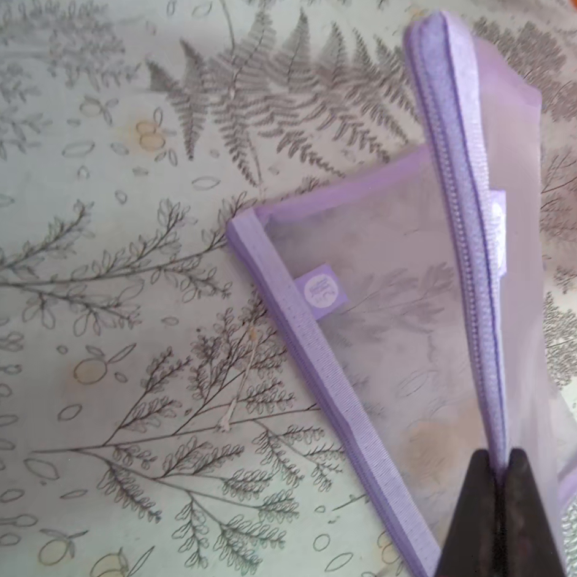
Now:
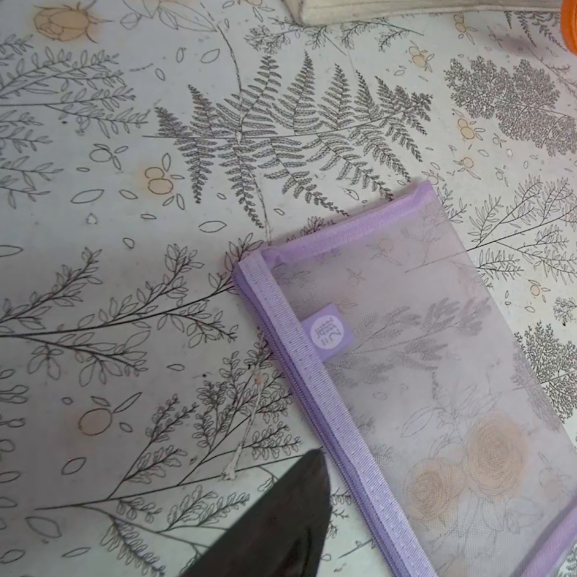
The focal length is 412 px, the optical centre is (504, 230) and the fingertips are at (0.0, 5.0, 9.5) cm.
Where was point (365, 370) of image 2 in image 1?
[360, 331]
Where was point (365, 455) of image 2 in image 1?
[359, 412]
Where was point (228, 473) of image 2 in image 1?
[223, 425]
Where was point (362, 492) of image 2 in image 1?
[355, 448]
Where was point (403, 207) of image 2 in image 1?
[401, 169]
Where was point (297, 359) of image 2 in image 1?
[290, 316]
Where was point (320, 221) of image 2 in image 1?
[315, 181]
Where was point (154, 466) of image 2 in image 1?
[149, 415]
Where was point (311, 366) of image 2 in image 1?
[304, 324]
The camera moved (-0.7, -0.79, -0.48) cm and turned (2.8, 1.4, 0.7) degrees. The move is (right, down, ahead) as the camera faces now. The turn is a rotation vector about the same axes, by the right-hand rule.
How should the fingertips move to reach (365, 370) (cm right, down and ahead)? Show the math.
Match in image 1: (360, 331)
Lens distortion: small
Without the rotation = (360, 331) rotated by (-2.8, -1.4, -0.7) degrees = (348, 355)
Shift in x = 348 − 365 = -17 px
Pixels from centre = 348 − 504 = -156 px
Depth = (focal length × move right − pixels from centre × move ahead) / shift = (412 × (-0.7) − (-156) × (-0.48)) / (-17) = (-288.4 − 74.88) / (-17) = -363.28 / (-17) = 21.4 cm
Right of the camera ≈ -7.2 cm
Down from the camera ≈ 6.8 cm
Offset = (right, down, depth) − fingertips = (-7.2, 6.8, 21.4) − (0.0, 5.0, 9.5) = (-7.2, 1.8, 11.9) cm
Between the fingers? no
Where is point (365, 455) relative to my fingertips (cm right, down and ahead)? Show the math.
Match in image 1: (359, 412)
Lens distortion: small
Without the rotation = (359, 412) rotated by (-2.8, -1.4, -0.7) degrees = (346, 440)
Shift in x = 346 − 365 = -19 px
Pixels from centre = 346 − 504 = -158 px
Depth = (focal length × move right − pixels from centre × move ahead) / shift = (412 × (-0.7) − (-158) × (-0.48)) / (-19) = (-288.4 − 75.84) / (-19) = -364.24 / (-19) = 19.2 cm
Right of the camera ≈ -6.4 cm
Down from the camera ≈ 9.8 cm
Offset = (right, down, depth) − fingertips = (-6.4, 9.8, 19.2) − (0.0, 5.0, 9.5) = (-6.4, 4.8, 9.7) cm
Between the fingers? no
